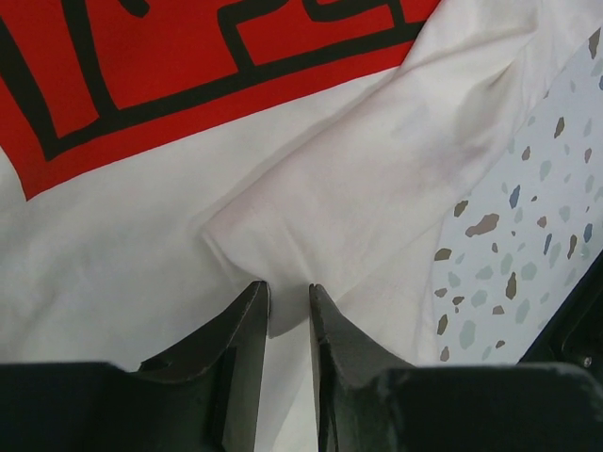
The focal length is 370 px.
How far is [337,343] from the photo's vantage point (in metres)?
0.085

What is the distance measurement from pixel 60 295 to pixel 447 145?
181mm

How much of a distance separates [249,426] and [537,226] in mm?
249

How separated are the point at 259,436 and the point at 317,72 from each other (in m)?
0.181

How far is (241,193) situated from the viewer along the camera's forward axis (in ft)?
0.510

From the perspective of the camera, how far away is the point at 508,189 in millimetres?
242

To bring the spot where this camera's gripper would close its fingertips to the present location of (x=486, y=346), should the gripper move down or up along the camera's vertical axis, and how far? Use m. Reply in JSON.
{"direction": "down", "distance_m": 0.059}

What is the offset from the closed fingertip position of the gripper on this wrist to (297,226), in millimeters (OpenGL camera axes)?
(4, 25, -5)

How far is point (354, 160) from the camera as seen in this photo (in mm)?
164

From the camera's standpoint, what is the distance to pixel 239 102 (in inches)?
5.99

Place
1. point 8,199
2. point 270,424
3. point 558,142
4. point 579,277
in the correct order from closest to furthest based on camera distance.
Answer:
point 8,199
point 270,424
point 558,142
point 579,277

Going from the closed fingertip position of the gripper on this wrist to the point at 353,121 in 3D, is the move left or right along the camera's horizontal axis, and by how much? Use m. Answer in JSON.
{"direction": "right", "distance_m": 0.029}

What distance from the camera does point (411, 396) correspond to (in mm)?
31

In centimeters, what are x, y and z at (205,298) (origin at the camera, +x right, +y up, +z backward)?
(-4.5, -3.1, -16.2)

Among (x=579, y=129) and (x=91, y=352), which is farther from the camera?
(x=579, y=129)

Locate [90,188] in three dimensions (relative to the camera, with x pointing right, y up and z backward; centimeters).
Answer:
(-8.0, 1.5, -13.5)

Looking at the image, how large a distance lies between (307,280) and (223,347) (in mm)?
79

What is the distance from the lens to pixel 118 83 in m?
0.126

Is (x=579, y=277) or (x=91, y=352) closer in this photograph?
(x=91, y=352)

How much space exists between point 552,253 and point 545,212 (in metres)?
0.036

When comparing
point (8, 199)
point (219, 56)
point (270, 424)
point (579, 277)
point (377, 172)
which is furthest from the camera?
point (579, 277)

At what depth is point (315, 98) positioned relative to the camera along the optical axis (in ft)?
0.552

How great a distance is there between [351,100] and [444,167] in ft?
0.180

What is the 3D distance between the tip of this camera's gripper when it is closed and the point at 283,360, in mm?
57

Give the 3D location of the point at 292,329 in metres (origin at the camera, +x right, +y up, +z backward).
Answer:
(-0.007, -0.048, -0.175)

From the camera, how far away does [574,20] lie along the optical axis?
22.8 centimetres

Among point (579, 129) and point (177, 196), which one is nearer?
point (177, 196)
